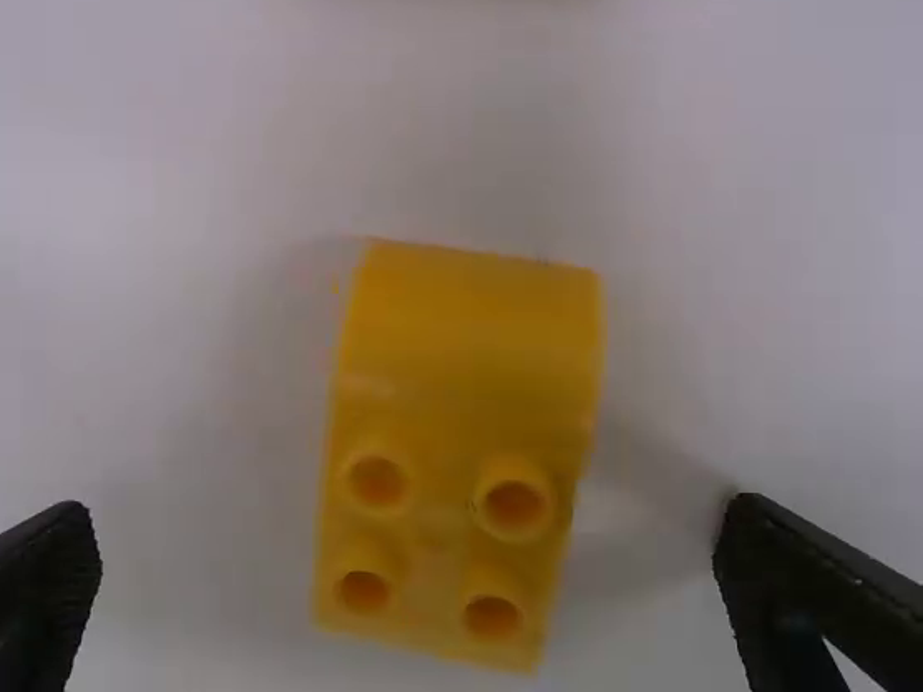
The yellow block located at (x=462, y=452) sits 2.7 cm from the gripper's fingertips.
